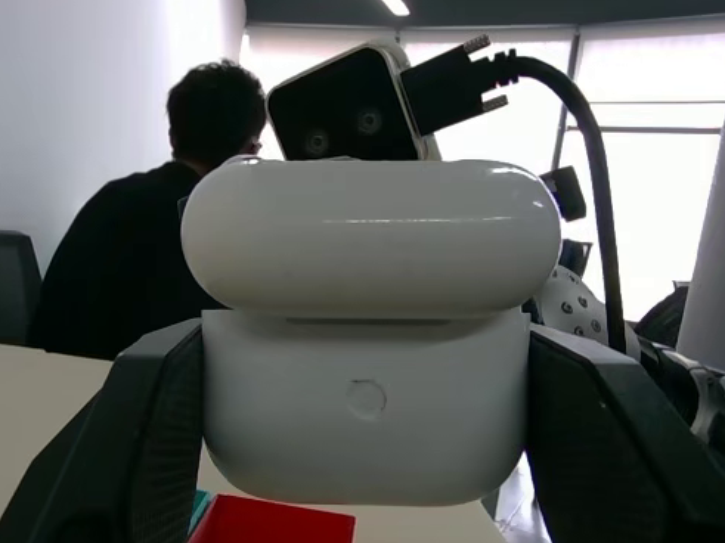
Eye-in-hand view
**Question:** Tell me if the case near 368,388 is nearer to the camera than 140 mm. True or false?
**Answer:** true

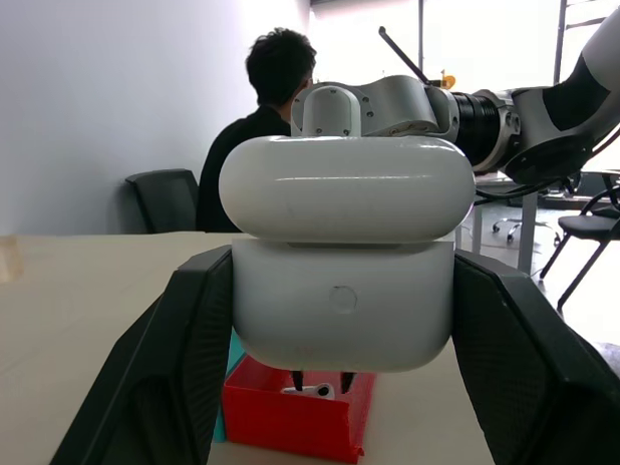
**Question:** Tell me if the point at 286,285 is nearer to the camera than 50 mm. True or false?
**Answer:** false

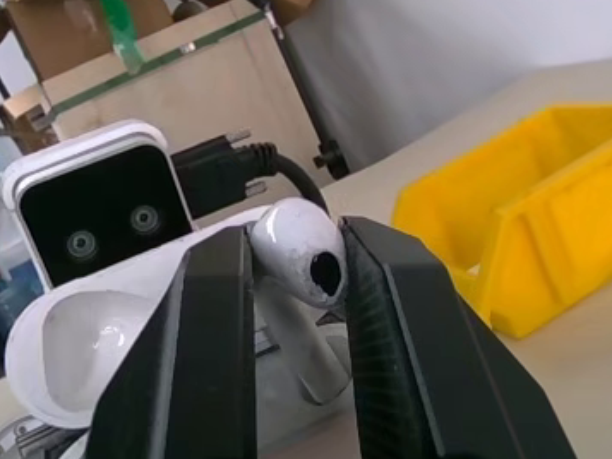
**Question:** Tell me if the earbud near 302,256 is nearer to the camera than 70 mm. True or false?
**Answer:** false

